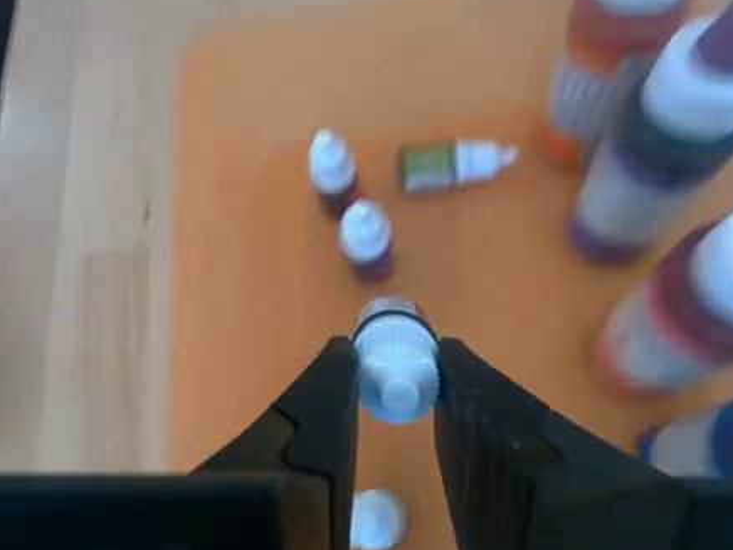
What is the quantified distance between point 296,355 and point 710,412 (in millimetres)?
142

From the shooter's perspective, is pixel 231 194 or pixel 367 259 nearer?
pixel 367 259

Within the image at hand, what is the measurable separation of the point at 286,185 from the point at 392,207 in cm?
5.1

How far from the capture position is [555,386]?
206mm

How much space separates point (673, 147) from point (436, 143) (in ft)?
0.327

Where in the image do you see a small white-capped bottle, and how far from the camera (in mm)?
(397, 364), 96 mm

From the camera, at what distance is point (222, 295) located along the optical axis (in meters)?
0.237

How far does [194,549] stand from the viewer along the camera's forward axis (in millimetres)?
35

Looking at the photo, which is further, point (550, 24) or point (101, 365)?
point (550, 24)

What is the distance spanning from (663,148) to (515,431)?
0.392 feet

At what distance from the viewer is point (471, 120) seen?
25.6cm

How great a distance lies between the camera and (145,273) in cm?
24.6

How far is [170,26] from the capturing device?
0.304 metres

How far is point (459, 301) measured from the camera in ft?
0.732

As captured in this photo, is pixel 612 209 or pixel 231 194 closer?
pixel 612 209

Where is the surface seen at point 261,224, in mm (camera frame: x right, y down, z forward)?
(-48, -23, 248)

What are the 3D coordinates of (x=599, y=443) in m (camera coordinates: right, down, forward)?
(0.028, 0.020, 0.067)

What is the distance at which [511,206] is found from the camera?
9.30 inches
